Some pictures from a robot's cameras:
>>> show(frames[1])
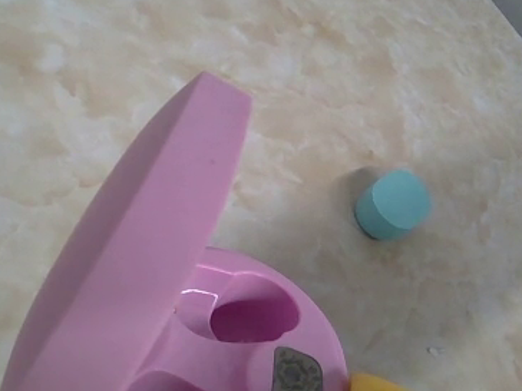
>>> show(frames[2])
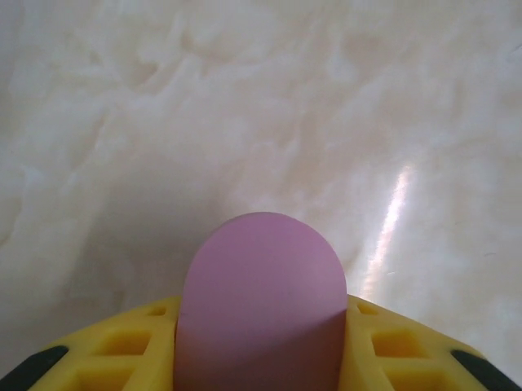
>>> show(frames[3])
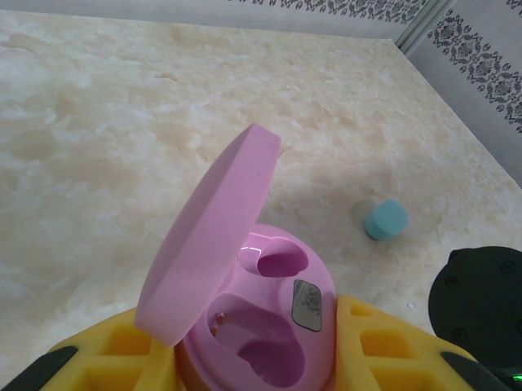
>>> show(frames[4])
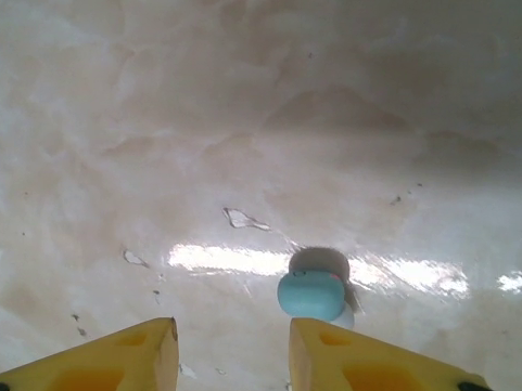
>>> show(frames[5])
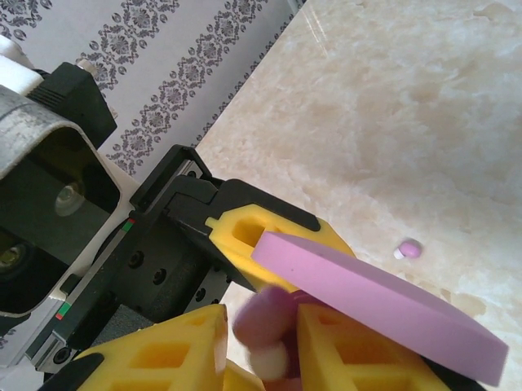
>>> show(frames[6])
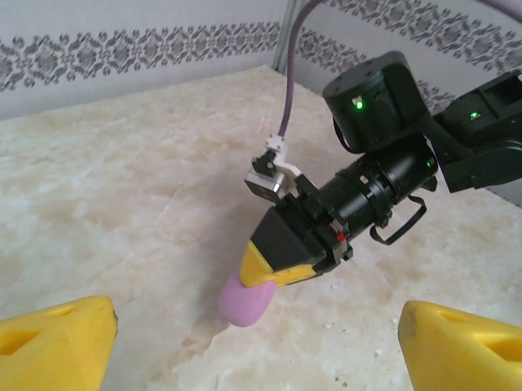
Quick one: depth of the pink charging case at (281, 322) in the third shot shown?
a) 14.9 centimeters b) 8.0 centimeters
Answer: b
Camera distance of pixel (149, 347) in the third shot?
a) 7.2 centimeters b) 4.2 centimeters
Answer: a
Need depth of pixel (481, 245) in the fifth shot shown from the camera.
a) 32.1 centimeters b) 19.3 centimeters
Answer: a
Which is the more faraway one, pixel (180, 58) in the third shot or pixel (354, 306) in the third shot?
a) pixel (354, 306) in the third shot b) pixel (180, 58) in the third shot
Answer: b
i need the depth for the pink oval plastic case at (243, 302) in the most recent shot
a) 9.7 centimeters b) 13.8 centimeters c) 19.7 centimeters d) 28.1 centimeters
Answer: d
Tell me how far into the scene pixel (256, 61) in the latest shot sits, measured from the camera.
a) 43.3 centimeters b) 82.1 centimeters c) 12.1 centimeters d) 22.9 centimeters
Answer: b
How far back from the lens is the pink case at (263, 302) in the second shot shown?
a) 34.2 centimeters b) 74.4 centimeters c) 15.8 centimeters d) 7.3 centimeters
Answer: d
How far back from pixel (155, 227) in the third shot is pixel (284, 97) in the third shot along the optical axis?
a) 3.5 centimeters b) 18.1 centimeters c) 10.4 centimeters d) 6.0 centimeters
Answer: b
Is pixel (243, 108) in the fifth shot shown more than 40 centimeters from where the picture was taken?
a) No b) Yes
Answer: b
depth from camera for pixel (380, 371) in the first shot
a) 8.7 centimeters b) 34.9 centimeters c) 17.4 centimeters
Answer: b
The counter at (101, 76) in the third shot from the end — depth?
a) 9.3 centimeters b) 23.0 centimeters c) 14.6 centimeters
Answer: c
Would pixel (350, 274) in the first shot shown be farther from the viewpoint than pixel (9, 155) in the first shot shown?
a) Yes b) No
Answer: a
